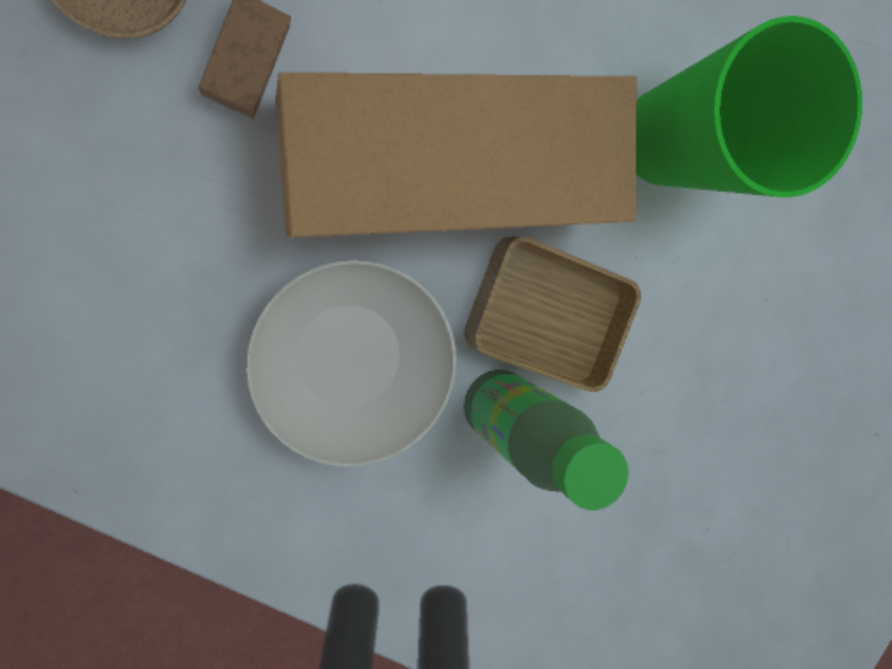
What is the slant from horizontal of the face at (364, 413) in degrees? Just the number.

34

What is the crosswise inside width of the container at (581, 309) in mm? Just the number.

65

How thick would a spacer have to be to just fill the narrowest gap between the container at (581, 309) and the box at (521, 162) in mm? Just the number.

6

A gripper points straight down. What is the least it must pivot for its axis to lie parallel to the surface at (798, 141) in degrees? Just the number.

6

